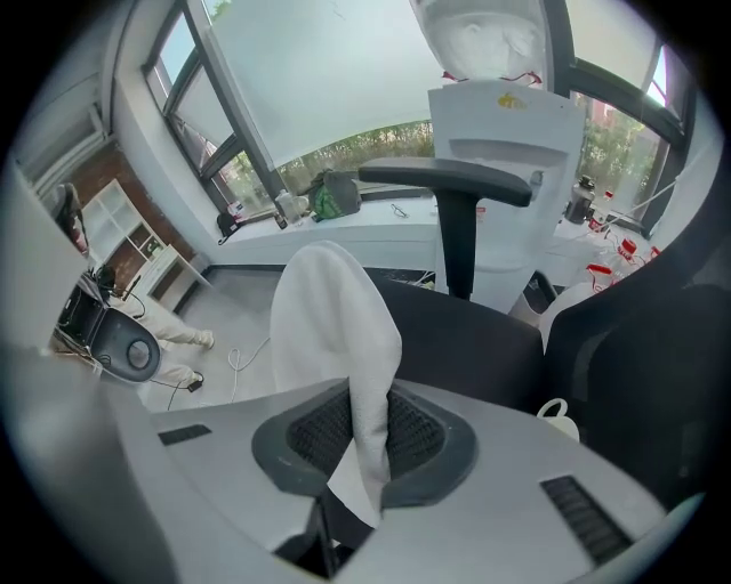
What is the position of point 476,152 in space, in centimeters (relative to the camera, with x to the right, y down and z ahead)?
(20.4, -26.1, 23.8)

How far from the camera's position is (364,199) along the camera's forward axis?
1.00 metres

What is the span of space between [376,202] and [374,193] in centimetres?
6.1

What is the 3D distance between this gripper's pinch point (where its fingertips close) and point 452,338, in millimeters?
252

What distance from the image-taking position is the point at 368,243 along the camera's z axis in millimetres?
908

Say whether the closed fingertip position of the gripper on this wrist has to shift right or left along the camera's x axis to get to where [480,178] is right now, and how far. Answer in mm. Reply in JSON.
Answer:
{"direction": "right", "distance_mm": 148}

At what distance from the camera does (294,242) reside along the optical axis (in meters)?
1.10

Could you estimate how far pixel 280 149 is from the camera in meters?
0.90

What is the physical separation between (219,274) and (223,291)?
518 mm

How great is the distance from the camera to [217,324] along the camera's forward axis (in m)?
1.35

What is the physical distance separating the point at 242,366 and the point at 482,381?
1.38 m

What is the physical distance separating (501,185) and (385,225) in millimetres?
651

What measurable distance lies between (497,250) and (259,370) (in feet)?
4.42

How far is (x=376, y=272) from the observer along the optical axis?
3.534ft

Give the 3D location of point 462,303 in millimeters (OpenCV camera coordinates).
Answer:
(193, 26, 328)

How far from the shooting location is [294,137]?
2.680 ft

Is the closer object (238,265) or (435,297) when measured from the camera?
(435,297)

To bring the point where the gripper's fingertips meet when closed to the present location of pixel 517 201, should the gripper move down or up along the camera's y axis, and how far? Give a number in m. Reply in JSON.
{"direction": "up", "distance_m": 0.166}

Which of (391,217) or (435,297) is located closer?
(435,297)

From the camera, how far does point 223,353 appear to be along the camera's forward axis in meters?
1.13

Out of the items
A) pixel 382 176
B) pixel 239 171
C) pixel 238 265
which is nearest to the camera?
pixel 382 176

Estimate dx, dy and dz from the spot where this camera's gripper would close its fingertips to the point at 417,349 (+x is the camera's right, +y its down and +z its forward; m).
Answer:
(0.097, 0.053, 0.191)

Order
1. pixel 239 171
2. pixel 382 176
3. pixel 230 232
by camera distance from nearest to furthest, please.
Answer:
pixel 382 176, pixel 239 171, pixel 230 232

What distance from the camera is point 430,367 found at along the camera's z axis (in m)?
0.28

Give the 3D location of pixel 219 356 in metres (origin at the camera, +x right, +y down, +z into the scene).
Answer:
(-1.216, 0.536, 1.113)

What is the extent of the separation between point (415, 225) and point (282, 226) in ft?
2.96
